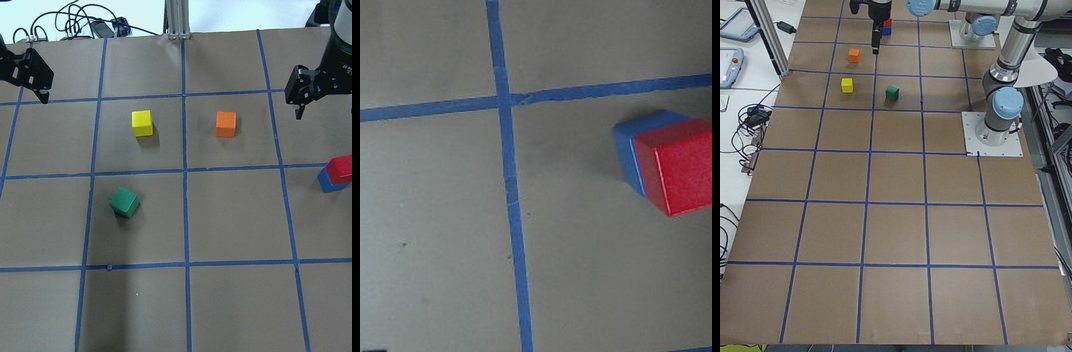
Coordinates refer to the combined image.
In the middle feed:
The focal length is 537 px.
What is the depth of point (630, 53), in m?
0.421
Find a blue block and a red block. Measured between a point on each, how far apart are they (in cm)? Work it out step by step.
Blue block: pixel (631, 133), depth ≈ 39.1 cm
Red block: pixel (694, 165), depth ≈ 34.0 cm
Offset in the image plane ≈ 3.6 cm
Depth offset = 39.1 - 34.0 = 5.1 cm
Distance = √(offset in the image plane² + depth offset²) = √(3.6² + 5.1²) = 6.2 cm
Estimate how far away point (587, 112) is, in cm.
42.8
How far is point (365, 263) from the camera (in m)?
0.445
